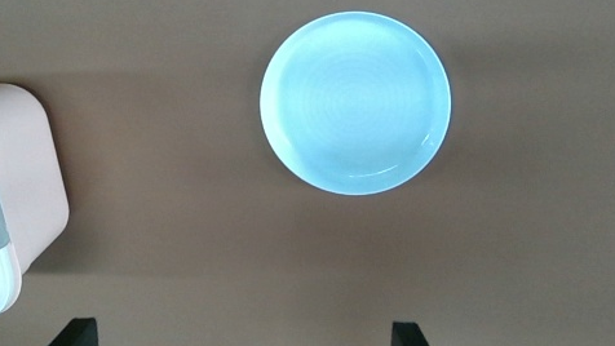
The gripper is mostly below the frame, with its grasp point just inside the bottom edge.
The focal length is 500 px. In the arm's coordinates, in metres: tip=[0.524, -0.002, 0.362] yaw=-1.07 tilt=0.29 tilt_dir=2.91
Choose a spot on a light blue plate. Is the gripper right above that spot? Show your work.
Light blue plate: at (354, 103)
Spot straight below the gripper: (337, 97)
Gap right in the image ~ 0.017 m
Gap up in the image ~ -0.006 m
Image right, in the arm's axes = (cos(yaw), sin(yaw)) = (cos(-1.07), sin(-1.07)) = (0.480, -0.877)
Image up, in the arm's axes = (-sin(yaw), cos(yaw)) = (0.877, 0.480)
Move = gap right * image right + gap up * image up = 0.017 * (0.480, -0.877) + (-0.006) * (0.877, 0.480) = (0.003, -0.018) m
Target = tip + move = (0.524, -0.002) + (0.003, -0.018) = (0.527, -0.020) m
Distance to move = sqrt(0.003**2 + (-0.018)**2) = 0.018 m
Lined up (within 0.02 m)? 0.018 < 0.02, so yes
